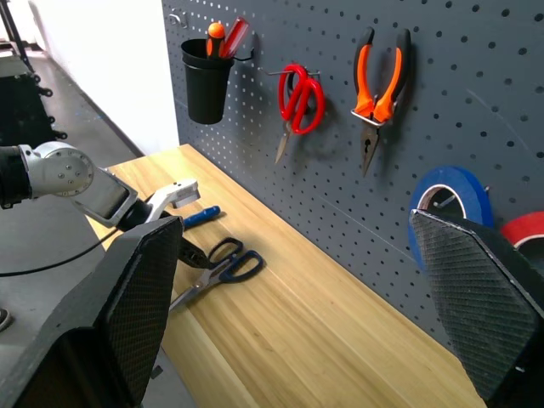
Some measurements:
**Question:** Based on this photo, what's the distance between the point at (467, 42) and the blue screwdriver seen at (201, 217)?
**Answer:** My estimate is 46.6 cm.

**Question:** Checking: how far is the point at (368, 284) from my camera right now?
**Answer:** Depth: 53.0 cm.

**Question:** At what distance from the camera does the blue screwdriver seen at (201, 217) appear?
**Answer:** About 60.9 cm.

**Question:** Depth reading at the point at (467, 42)?
**Answer:** It's about 29.9 cm away.

**Question:** Work out how far the point at (308, 313) is from the camera's viewpoint.
**Answer:** Estimated at 47.1 cm.

